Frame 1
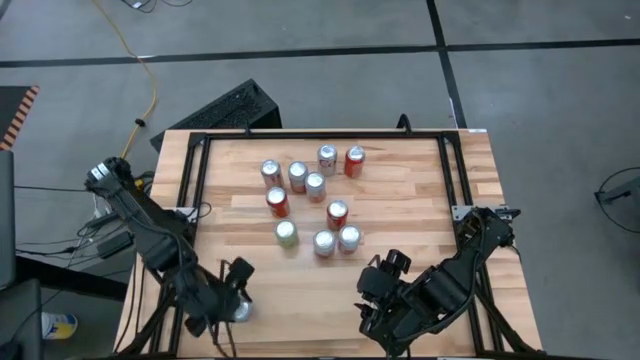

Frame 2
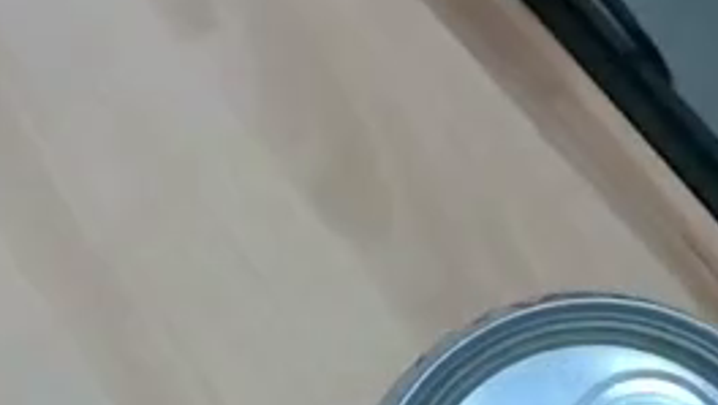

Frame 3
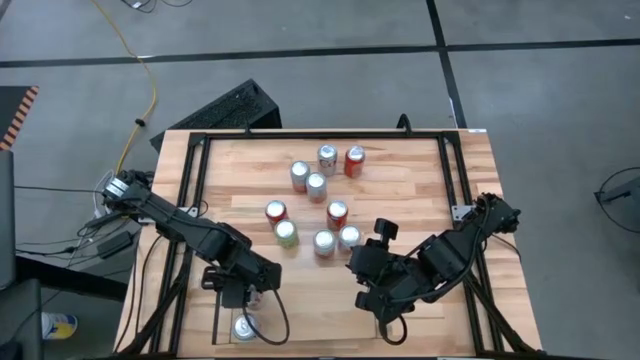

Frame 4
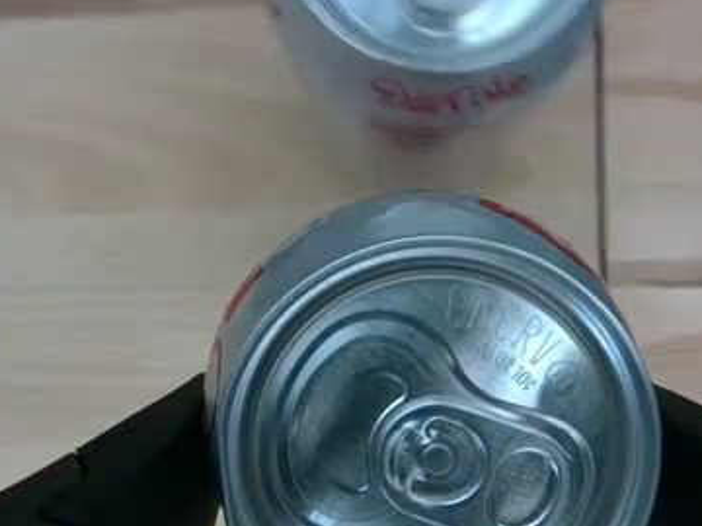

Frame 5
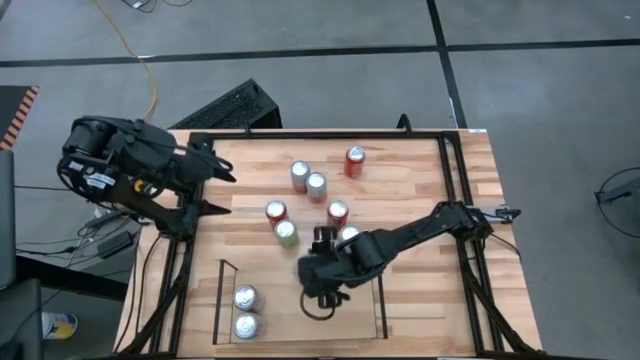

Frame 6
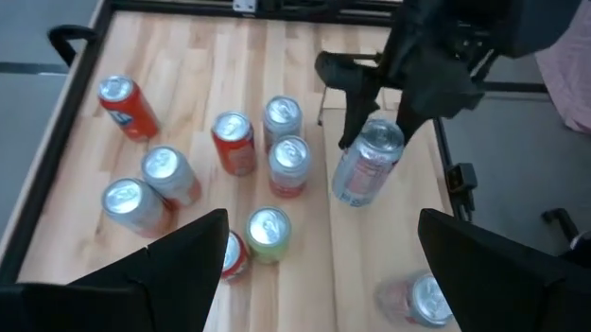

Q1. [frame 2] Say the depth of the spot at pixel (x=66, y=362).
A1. 27.9 cm

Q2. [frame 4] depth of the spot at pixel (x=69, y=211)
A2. 23.5 cm

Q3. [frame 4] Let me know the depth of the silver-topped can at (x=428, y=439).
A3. 7.9 cm

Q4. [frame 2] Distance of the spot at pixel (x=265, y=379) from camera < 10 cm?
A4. no

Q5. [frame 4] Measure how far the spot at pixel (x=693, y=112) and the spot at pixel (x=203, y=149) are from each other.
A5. 18.7 cm

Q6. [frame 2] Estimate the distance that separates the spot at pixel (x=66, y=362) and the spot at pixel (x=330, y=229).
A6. 8.8 cm

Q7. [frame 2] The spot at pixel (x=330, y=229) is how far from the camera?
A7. 28.3 cm

